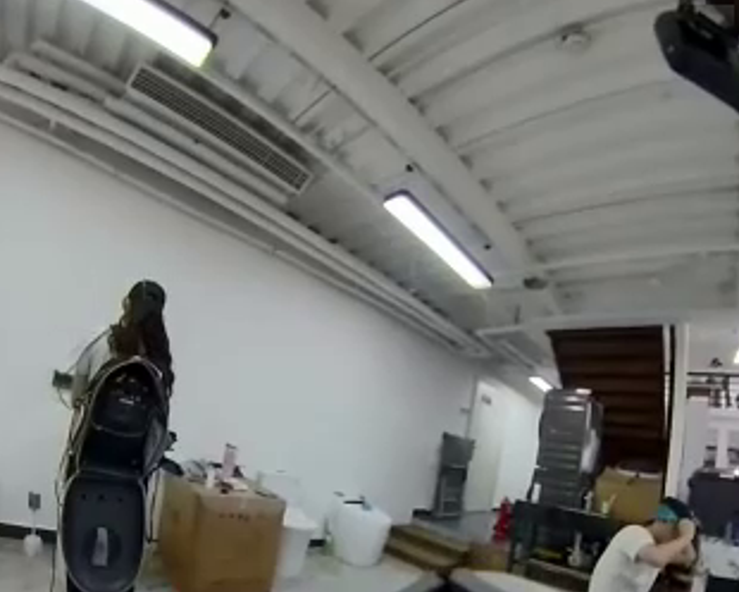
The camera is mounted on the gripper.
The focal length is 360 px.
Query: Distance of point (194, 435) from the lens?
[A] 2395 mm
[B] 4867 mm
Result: A
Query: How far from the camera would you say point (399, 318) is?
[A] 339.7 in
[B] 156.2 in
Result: B
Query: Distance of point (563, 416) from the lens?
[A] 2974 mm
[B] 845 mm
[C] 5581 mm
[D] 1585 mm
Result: A
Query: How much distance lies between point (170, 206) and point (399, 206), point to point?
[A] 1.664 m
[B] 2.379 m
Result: A
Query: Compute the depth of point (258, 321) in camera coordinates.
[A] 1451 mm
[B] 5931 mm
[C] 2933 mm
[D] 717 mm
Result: C
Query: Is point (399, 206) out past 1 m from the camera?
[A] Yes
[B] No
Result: A
